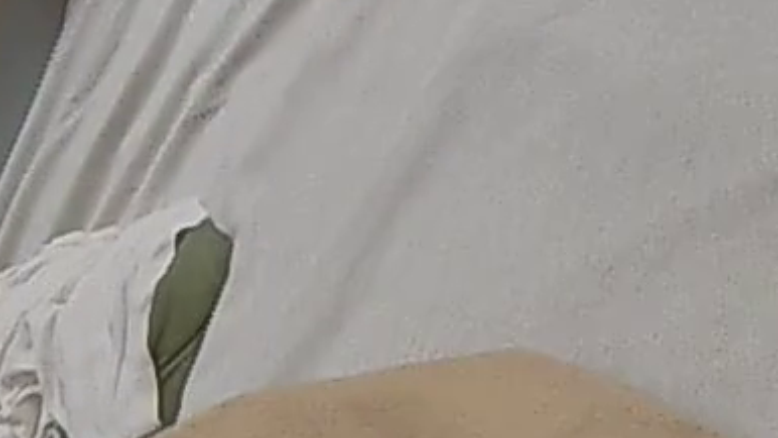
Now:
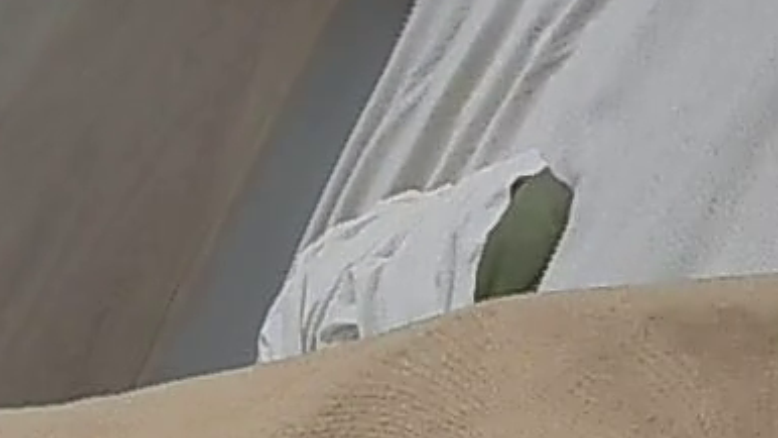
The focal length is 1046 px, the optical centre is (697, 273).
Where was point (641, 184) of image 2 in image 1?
[292, 244]
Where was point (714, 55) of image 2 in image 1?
[355, 123]
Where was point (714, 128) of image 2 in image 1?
[356, 193]
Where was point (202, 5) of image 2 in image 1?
out of view
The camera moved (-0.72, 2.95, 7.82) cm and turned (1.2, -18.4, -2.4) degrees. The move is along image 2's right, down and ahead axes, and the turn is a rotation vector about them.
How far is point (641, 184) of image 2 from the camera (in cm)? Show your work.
In image 1: (292, 244)
Lens distortion: too large to triangulate
Estimated depth ≈ 46.6 cm
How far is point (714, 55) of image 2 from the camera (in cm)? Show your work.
In image 1: (355, 123)
Lens distortion: too large to triangulate
Estimated depth ≈ 46.7 cm
